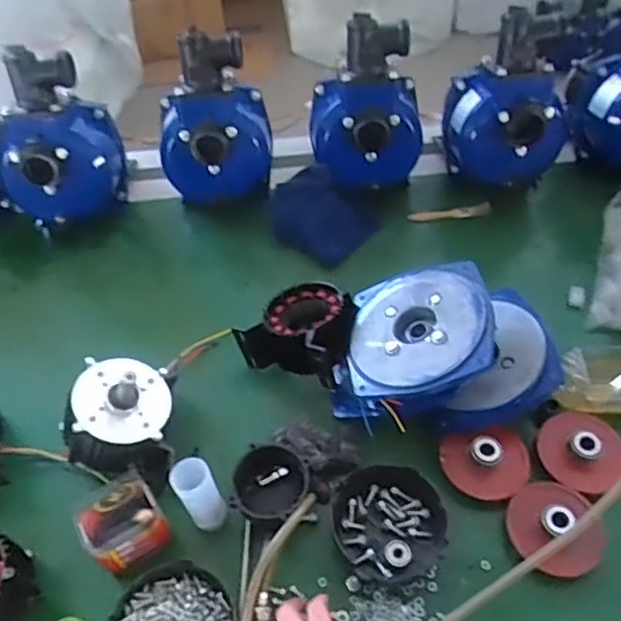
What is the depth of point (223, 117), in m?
1.00
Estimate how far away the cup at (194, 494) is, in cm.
77.1
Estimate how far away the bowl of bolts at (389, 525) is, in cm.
79.6
